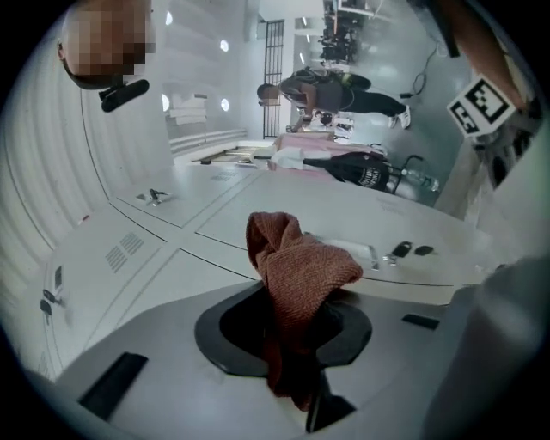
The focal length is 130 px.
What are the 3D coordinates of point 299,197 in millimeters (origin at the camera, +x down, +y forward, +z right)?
(-44, 257, 47)

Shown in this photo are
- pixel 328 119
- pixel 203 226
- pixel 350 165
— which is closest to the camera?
pixel 203 226

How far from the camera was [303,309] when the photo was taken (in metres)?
0.073

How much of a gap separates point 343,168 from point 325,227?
33.95 inches

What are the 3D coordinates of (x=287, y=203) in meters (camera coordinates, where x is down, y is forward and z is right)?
(-0.029, 0.238, 0.021)

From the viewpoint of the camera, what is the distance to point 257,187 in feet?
0.936

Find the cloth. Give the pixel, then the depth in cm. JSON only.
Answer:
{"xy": [296, 267], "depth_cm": 8.3}

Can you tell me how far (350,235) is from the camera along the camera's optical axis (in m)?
0.175

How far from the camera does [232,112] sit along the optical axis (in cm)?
387.1

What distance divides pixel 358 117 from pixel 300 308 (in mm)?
3618

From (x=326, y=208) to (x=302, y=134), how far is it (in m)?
1.179

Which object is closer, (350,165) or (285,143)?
(350,165)

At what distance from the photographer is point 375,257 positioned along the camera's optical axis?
0.472 ft

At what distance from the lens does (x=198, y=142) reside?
3.095m

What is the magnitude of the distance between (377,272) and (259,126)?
18.573 ft

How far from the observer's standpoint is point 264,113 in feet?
13.068

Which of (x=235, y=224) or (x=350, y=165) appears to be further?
(x=350, y=165)

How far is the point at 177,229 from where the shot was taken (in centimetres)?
17.1
